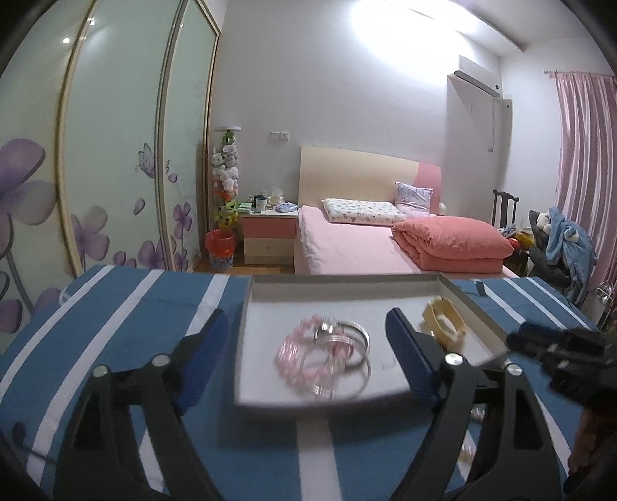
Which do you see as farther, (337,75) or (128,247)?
(337,75)

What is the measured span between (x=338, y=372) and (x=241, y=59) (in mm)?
2473

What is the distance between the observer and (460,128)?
2.01 metres

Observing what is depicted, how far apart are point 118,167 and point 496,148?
3697 millimetres

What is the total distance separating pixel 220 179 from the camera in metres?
1.85

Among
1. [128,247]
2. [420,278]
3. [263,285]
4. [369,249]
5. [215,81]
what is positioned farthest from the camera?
[215,81]

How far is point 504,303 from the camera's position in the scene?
0.34 m

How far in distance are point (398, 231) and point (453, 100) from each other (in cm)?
190.9

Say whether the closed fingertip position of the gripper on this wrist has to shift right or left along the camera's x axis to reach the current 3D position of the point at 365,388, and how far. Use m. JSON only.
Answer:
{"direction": "right", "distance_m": 0.057}

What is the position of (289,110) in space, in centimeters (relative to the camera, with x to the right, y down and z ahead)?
(-16.9, -127.7, 187.2)

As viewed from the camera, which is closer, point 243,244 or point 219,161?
point 219,161

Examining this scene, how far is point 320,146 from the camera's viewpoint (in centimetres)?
202.2

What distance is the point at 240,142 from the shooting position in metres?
1.93

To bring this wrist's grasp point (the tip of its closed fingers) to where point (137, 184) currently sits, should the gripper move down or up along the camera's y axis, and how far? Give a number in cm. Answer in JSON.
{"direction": "up", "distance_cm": 38.9}

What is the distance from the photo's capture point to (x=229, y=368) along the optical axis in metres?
0.21

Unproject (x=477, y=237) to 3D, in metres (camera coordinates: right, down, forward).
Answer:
(0.964, -0.079, 1.097)

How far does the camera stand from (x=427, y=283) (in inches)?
14.70

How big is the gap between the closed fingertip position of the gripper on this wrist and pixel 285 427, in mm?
117

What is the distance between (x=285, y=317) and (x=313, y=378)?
105 mm

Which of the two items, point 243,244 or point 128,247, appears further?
point 243,244

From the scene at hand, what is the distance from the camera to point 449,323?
297mm

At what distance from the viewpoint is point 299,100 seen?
1844 mm

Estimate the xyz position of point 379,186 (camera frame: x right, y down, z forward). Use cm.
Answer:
(67.3, -61.6, 211.7)

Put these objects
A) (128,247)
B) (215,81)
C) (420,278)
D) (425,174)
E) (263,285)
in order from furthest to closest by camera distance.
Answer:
(425,174), (215,81), (128,247), (420,278), (263,285)

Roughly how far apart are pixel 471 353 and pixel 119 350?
43.5 centimetres

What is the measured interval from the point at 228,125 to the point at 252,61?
0.69 meters

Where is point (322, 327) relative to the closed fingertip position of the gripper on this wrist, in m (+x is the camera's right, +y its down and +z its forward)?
(0.017, 0.052, 0.131)
